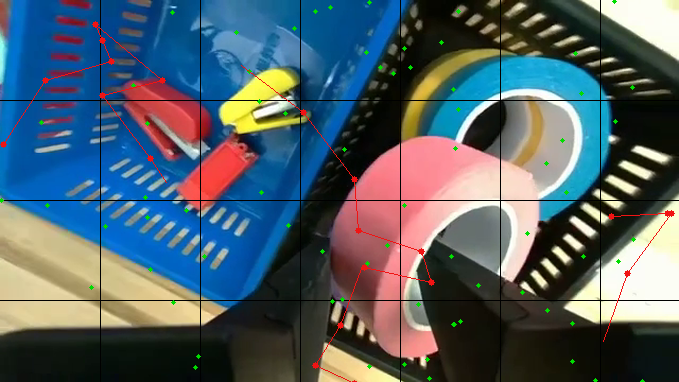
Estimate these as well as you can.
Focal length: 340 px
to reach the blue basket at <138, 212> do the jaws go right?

no

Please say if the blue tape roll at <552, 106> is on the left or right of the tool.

right

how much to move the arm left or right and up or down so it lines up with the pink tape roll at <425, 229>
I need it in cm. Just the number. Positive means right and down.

(+0.8, -1.8)

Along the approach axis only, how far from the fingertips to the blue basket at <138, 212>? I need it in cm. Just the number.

5.1

